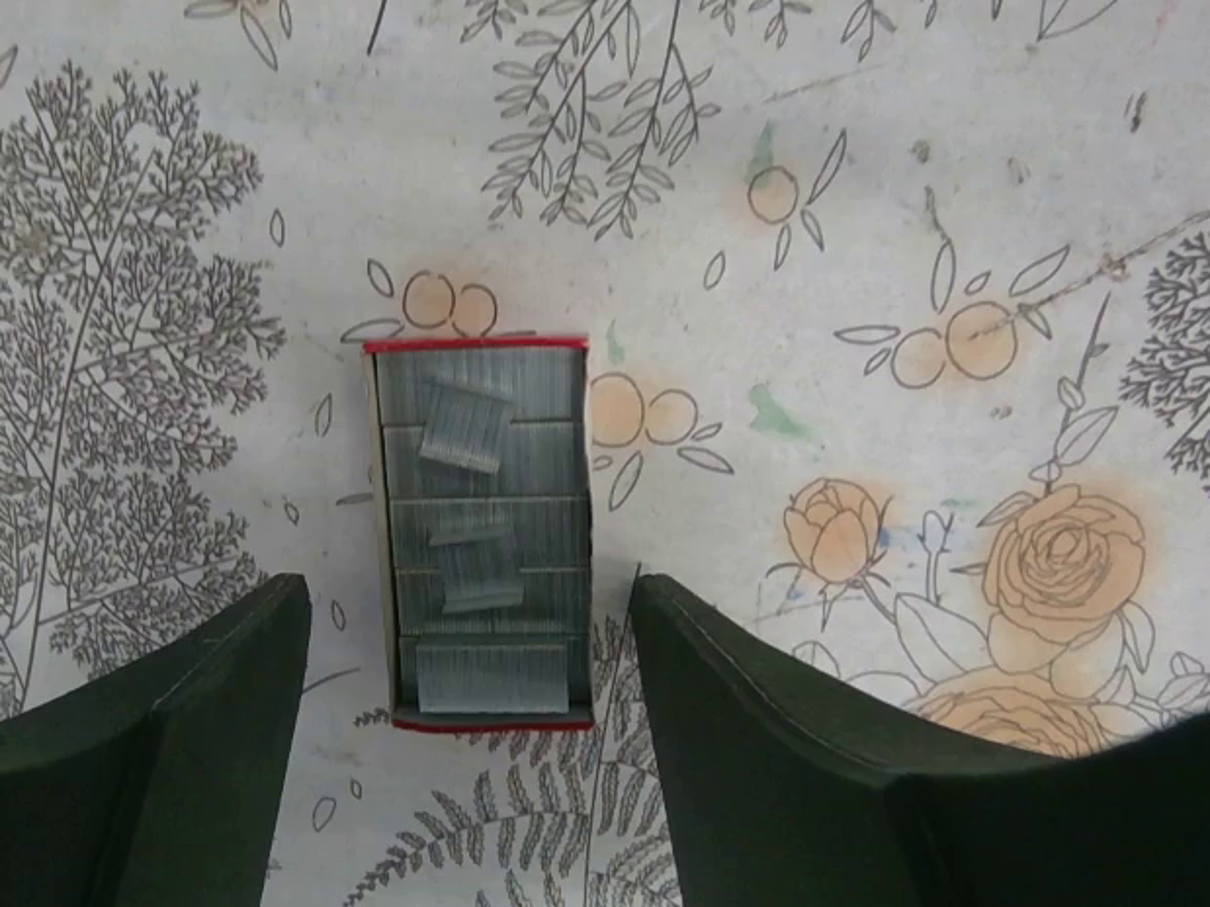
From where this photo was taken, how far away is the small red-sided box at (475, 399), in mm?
143
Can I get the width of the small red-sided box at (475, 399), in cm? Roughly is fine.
4
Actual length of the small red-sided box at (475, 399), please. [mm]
71
